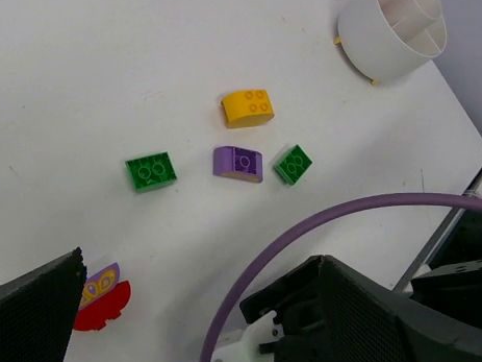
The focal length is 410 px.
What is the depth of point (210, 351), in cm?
31.3
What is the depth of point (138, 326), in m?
0.392
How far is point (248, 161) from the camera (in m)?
0.474
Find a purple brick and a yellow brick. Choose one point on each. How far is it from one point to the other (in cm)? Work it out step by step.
Purple brick: pixel (237, 161), depth ≈ 47.0 cm
Yellow brick: pixel (248, 107), depth ≈ 47.3 cm
Difference across the image ≈ 6.3 cm
Depth difference = 47.3 - 47.0 = 0.3 cm
Distance = √(difference across the image² + depth difference²) = √(6.3² + 0.3²) = 6.3 cm
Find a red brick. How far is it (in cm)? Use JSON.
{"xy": [102, 304], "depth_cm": 35.3}
